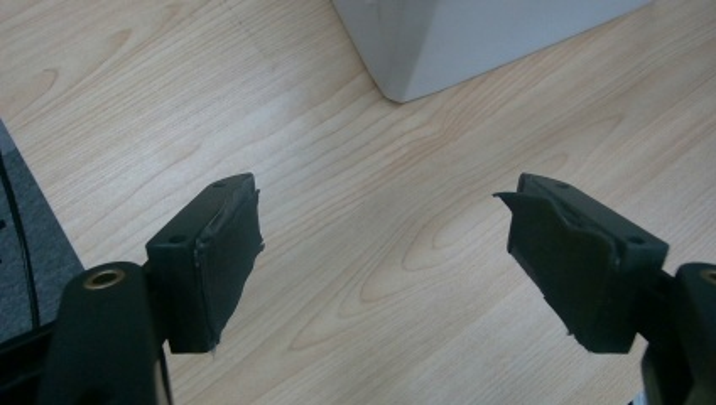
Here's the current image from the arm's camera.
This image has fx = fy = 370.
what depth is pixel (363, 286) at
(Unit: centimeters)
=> 20.6 cm.
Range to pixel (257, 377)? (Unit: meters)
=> 0.193 m.
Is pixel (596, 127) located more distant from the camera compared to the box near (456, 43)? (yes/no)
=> Yes.
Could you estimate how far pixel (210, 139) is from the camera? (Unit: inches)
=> 8.7 in.
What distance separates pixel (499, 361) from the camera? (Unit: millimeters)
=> 200 mm.
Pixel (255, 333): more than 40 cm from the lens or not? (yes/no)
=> No.
